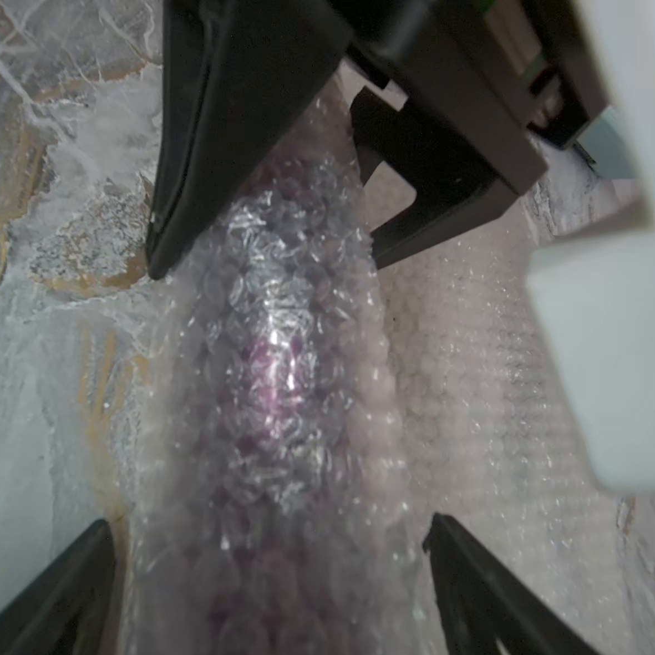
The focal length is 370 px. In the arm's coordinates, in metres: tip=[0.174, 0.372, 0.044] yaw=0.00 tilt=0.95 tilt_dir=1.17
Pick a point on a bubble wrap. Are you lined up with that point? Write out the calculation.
Bubble wrap: at (277, 331)
Spot straight below the gripper: (234, 529)
Error right in the image ≈ -0.011 m, ignoring height (the point only appears right of the landing spot because of the viewpoint)
Error up in the image ≈ 0.045 m
Image right, in the arm's axes = (cos(yaw), sin(yaw)) = (cos(0.00), sin(0.00)) = (1.000, 0.000)
Image up, in the arm's axes = (-sin(yaw), cos(yaw)) = (0.000, 1.000)
Move = error right * image right + error up * image up = -0.011 * (1.000, 0.000) + 0.045 * (0.000, 1.000) = (-0.011, 0.045) m
Goal = tip + move = (0.174, 0.372) + (-0.011, 0.045) = (0.163, 0.417) m
Length of the move = sqrt((-0.011)^2 + 0.045^2) = 0.046 m
Lined up (within 0.02 m)? 0.046 >= 0.02, so no
